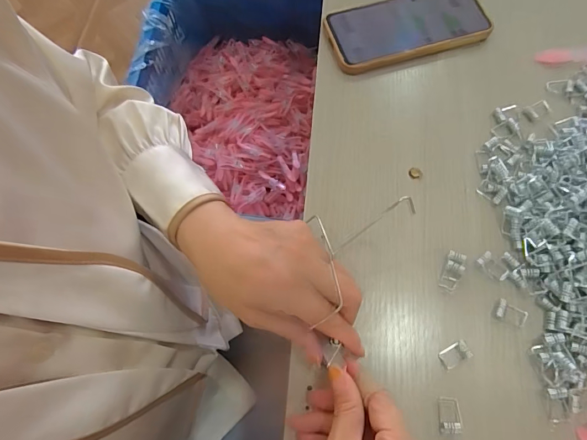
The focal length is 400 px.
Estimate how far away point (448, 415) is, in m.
0.274
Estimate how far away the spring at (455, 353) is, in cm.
28.9
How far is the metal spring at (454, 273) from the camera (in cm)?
31.1
